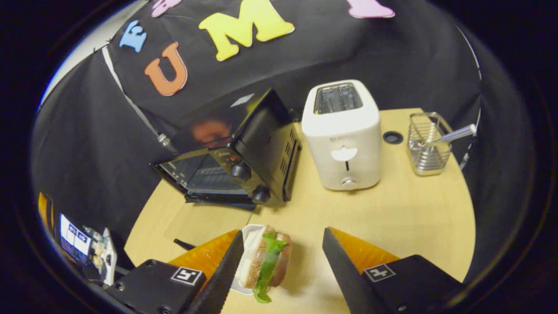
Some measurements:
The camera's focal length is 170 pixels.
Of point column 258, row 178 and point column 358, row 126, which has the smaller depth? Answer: Of point column 258, row 178 and point column 358, row 126, the shallower in depth is point column 358, row 126.
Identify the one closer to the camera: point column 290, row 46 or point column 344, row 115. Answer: Comparing how far point column 290, row 46 and point column 344, row 115 are from the camera, the nearer is point column 344, row 115.
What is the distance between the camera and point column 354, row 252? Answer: Point column 354, row 252 has a depth from the camera of 0.091 m.
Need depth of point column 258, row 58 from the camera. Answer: Relative to the camera, point column 258, row 58 sits at a depth of 0.533 m.
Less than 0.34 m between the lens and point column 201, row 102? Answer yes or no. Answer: no
